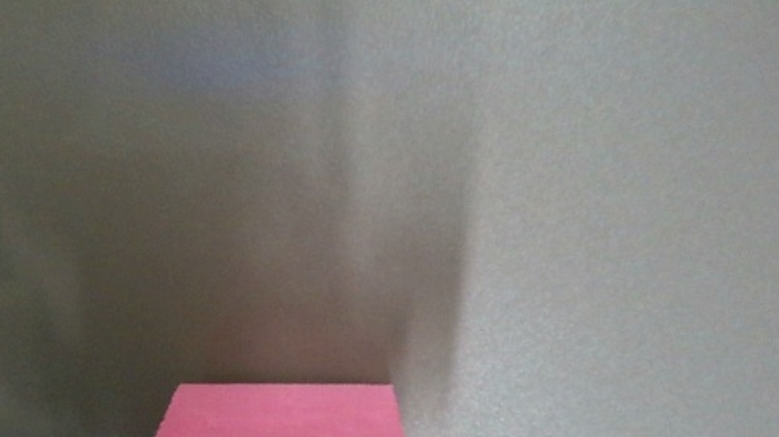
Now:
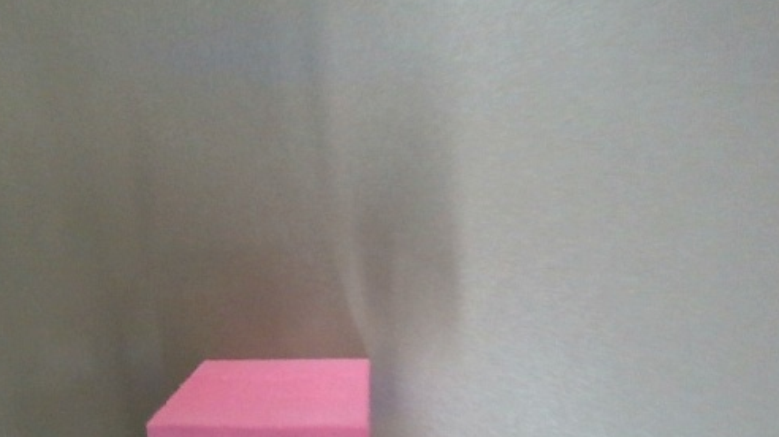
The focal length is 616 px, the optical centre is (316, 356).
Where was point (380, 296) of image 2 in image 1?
[415, 317]
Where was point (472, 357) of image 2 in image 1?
[524, 392]
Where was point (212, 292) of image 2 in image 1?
[197, 306]
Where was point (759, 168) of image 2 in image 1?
out of view
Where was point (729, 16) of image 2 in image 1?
out of view
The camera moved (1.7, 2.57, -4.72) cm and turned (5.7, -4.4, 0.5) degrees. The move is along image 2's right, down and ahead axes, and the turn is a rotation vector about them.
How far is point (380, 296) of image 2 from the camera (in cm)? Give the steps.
Match in image 1: (415, 317)
Lens distortion: small
With the camera's turn undone = (415, 317) rotated by (-5.7, 4.4, -0.5) degrees = (464, 377)
Parallax in x = 464 - 380 = 84 px
Pixels from centre = 464 - 316 = 148 px
Depth = (focal length * move right - pixels from centre * move ahead) / parallax = (616 * 1.7 - 148 * (-4.72)) / 84 = (1047.2 - (-698.56)) / 84 = 1745.76 / 84 = 20.8 cm
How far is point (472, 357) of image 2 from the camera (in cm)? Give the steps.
Match in image 1: (524, 392)
Lens distortion: small
With the camera's turn undone = (524, 392) rotated by (-5.7, 4.4, -0.5) degrees = (581, 454)
Parallax in x = 581 - 472 = 109 px
Pixels from centre = 581 - 316 = 265 px
Depth = (focal length * move right - pixels from centre * move ahead) / parallax = (616 * 1.7 - 265 * (-4.72)) / 109 = (1047.2 - (-1250.8)) / 109 = 2298 / 109 = 21.1 cm
